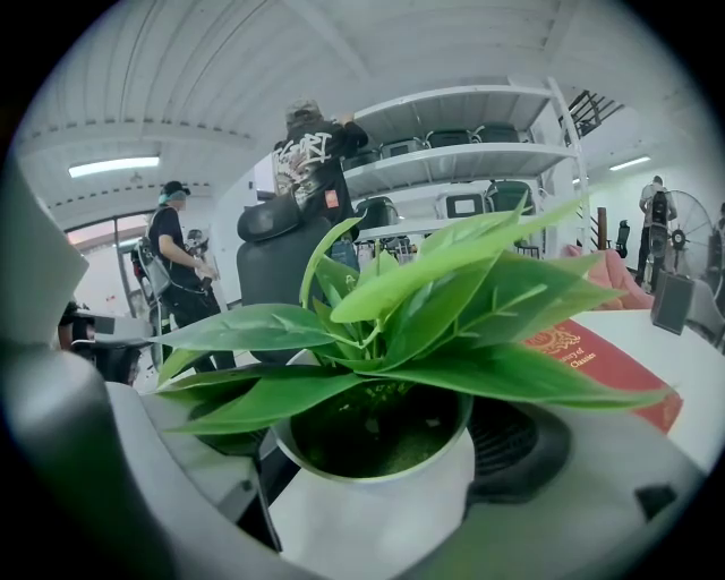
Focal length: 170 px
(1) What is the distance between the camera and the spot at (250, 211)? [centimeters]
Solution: 59.0 cm
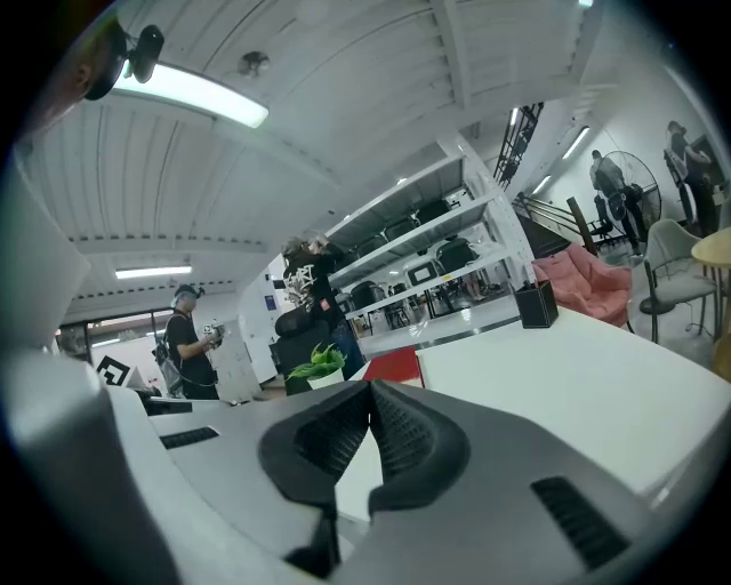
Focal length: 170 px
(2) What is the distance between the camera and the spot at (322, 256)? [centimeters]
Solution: 130.9 cm
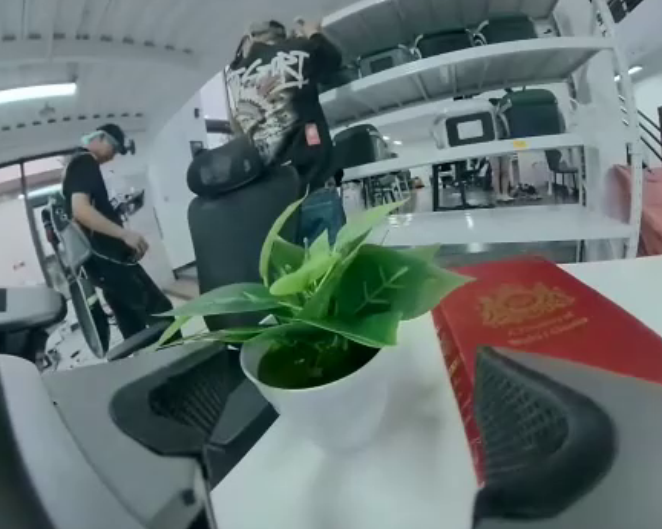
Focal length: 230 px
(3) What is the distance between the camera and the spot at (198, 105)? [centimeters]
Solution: 355.8 cm
